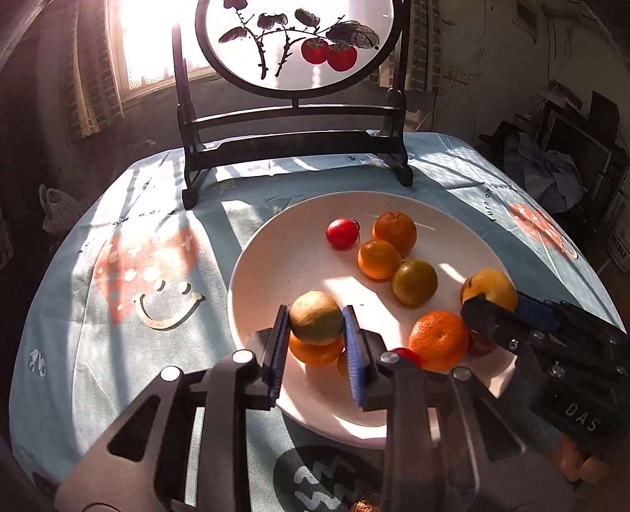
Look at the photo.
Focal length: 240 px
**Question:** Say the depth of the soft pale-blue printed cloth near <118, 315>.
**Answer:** The soft pale-blue printed cloth near <118, 315> sits about 177 mm away.

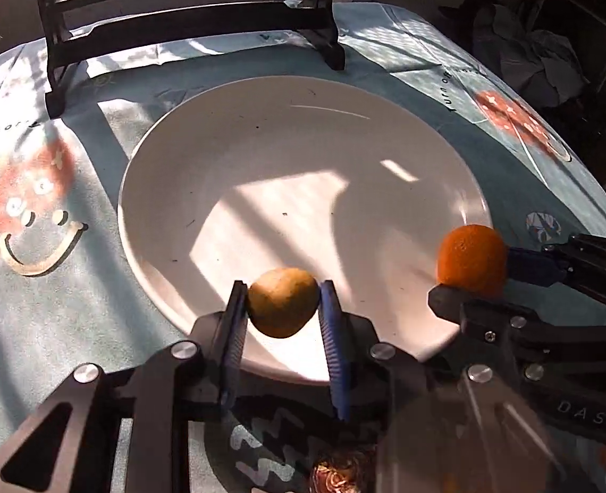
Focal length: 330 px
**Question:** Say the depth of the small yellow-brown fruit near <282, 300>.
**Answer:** The small yellow-brown fruit near <282, 300> sits about 109 mm away.

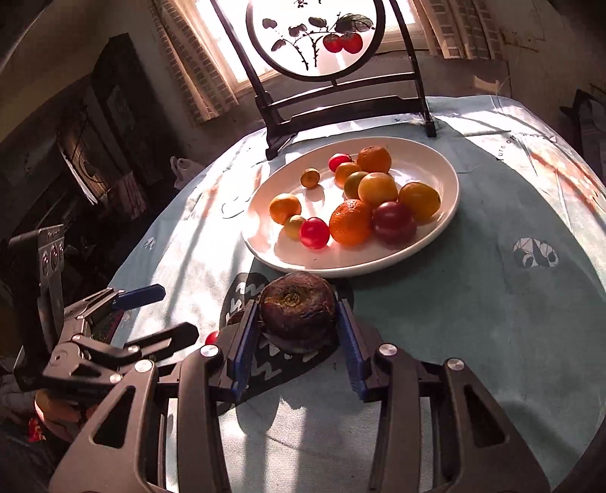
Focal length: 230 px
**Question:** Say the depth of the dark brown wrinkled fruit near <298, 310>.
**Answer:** The dark brown wrinkled fruit near <298, 310> sits about 108 mm away.

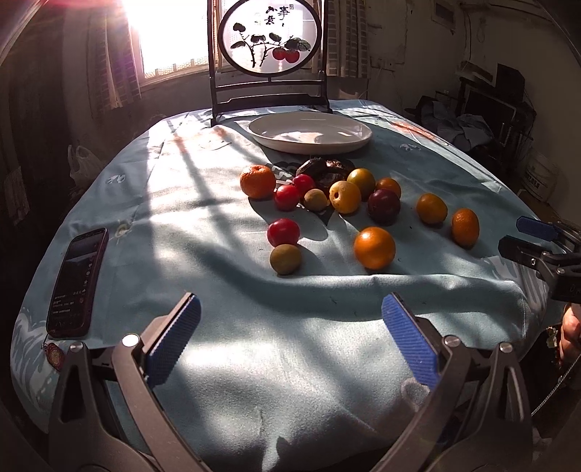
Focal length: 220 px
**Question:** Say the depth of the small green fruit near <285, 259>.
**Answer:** The small green fruit near <285, 259> sits about 187 mm away.

